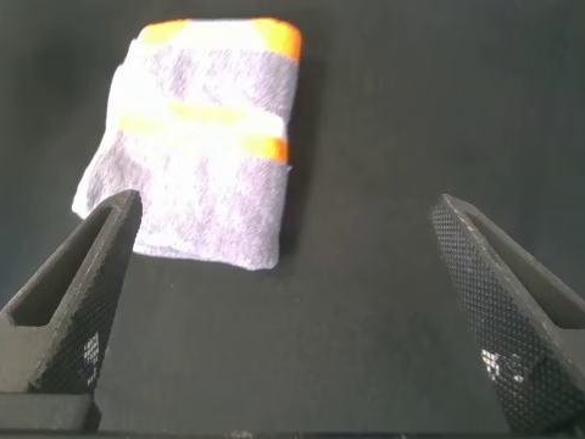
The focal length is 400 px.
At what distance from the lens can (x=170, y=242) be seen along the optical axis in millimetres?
315

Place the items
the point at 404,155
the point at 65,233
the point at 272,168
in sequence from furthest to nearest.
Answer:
the point at 65,233, the point at 404,155, the point at 272,168

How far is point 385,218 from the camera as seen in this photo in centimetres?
33.2

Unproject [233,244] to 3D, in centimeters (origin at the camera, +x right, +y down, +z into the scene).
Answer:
(-4.7, 2.0, 30.7)

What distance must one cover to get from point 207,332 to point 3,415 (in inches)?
12.11

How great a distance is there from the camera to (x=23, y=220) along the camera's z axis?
0.40m

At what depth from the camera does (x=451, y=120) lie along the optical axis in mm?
325

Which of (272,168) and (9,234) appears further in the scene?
(9,234)

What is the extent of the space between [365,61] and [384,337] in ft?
0.75

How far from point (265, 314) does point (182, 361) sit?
9.2 centimetres

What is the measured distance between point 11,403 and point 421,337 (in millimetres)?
307

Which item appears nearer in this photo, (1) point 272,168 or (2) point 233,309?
(1) point 272,168

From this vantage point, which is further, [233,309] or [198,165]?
[233,309]

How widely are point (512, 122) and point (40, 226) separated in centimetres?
44.7

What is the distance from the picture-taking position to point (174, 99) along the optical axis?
0.32 m

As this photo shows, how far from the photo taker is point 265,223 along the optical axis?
30.8 cm

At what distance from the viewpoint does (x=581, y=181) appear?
1.005ft

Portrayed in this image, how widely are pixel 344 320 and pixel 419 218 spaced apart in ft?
0.34

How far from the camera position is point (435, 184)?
326 mm

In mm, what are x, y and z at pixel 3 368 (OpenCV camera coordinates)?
(-51, 26, 65)

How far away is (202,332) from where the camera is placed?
0.35 metres

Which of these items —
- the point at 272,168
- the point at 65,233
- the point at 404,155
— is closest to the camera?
the point at 272,168

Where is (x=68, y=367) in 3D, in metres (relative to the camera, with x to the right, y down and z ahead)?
(-0.045, 0.030, 0.075)
